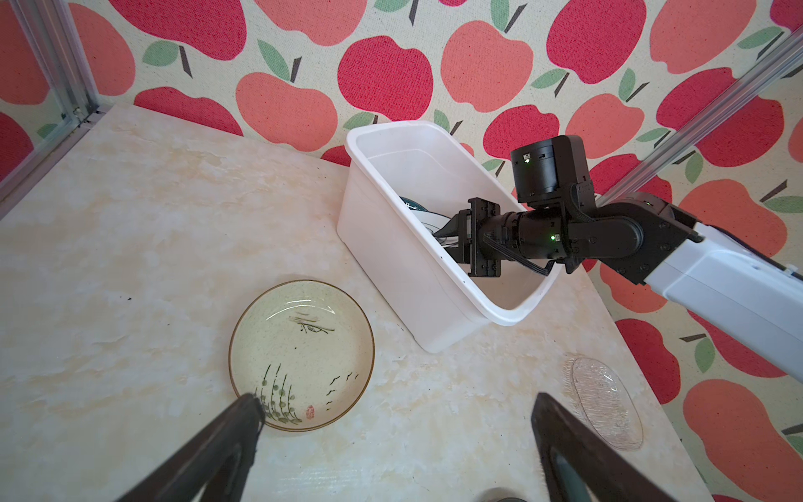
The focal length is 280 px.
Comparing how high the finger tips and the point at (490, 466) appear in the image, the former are higher.
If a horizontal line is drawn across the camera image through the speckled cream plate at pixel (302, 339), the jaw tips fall below it.
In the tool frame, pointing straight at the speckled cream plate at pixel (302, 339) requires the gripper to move down.
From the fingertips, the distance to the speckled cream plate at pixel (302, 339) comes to 32.2 cm.
